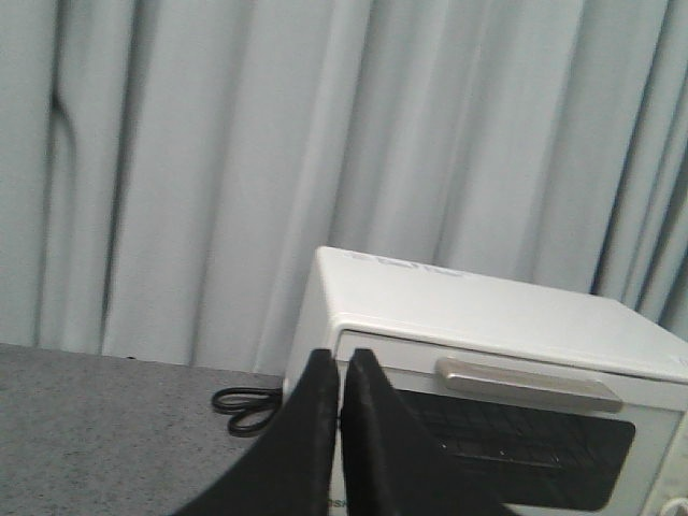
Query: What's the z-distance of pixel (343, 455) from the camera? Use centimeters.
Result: I'd estimate 9.8 cm.
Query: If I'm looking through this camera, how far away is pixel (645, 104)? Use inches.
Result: The depth is 26.5 in.
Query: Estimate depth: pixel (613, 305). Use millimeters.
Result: Pixel (613, 305) sits about 584 mm away.
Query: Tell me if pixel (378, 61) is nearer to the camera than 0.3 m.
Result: no
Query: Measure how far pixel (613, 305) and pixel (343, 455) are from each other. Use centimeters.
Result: 57.0 cm
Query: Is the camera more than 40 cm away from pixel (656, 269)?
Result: yes
